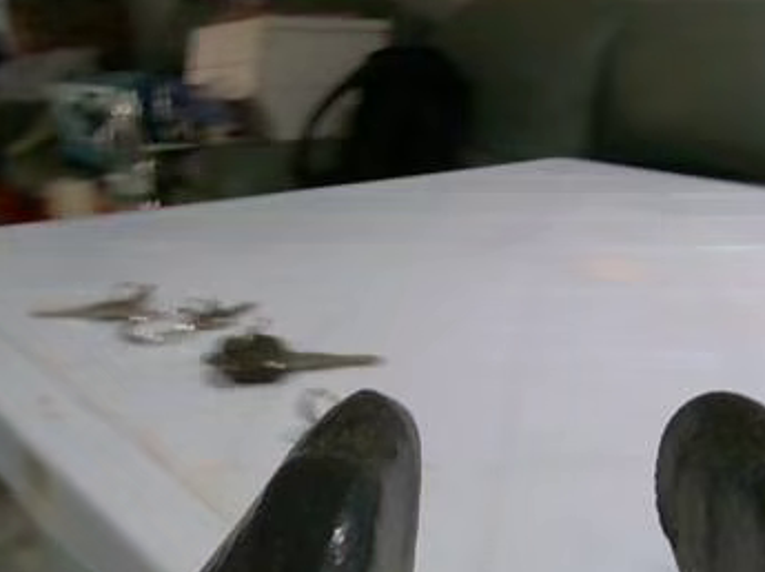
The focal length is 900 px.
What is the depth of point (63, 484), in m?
0.31
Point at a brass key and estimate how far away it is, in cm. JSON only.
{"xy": [258, 355], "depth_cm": 40.0}
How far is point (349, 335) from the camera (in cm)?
44.5
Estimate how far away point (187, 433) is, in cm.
34.6
